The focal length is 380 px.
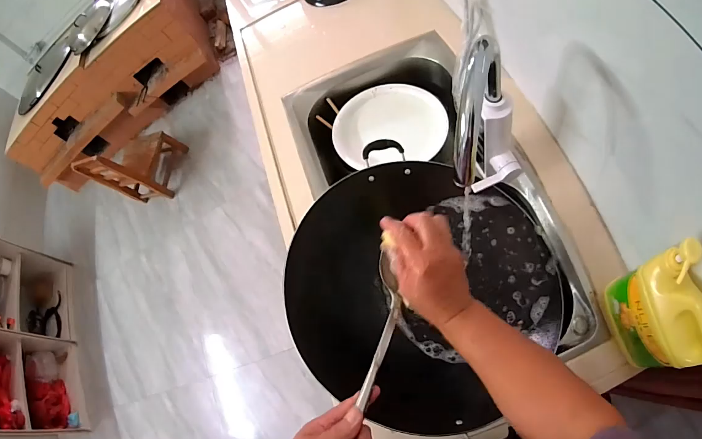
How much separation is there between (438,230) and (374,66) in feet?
1.643

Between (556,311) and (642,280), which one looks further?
(556,311)

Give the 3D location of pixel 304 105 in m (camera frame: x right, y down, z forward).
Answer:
(-0.105, -0.263, 0.835)

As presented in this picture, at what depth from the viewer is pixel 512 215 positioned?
0.642 m

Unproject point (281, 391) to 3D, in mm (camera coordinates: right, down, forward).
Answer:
(-262, 638, 1292)

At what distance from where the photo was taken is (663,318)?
0.319 m

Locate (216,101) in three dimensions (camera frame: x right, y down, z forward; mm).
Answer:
(-773, -704, 2037)

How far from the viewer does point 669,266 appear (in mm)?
314

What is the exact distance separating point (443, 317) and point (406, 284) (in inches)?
2.44

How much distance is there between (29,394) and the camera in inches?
58.79

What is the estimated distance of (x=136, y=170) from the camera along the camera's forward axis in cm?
176.9

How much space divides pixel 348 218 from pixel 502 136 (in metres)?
0.282

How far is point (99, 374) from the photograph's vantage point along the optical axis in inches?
67.01

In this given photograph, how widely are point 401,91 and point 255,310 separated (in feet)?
3.273

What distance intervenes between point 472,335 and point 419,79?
0.574m

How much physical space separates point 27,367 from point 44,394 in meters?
0.237

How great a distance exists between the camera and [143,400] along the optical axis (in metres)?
1.586

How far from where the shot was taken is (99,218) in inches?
79.57

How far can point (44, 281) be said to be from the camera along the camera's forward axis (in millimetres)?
1689
